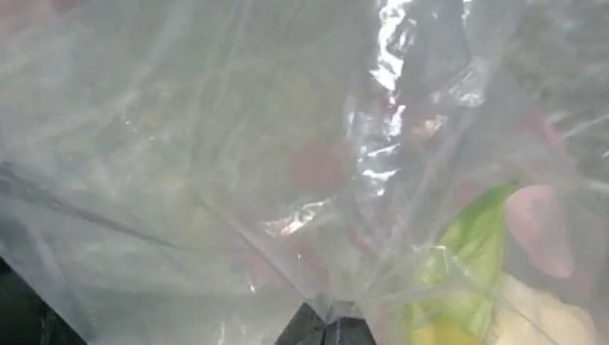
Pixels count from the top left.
What distance separates point (540,119) from the camera?
A. 8 centimeters B. 22 centimeters C. 13 centimeters D. 38 centimeters
D
What depth does the camera see point (189,232) at?
A. 28 centimeters B. 42 centimeters
B
How far does point (14,297) lie from the point of view of this shot?
A. 39 centimeters B. 9 centimeters C. 18 centimeters
A
Point (540,119) and point (14,297): distance?
A. 58 centimeters B. 31 centimeters
B
Camera distance of point (30,313)?
A. 18 centimeters B. 39 centimeters
B
depth from camera for point (479,222)
A. 36 centimeters B. 84 centimeters C. 128 centimeters D. 55 centimeters
A
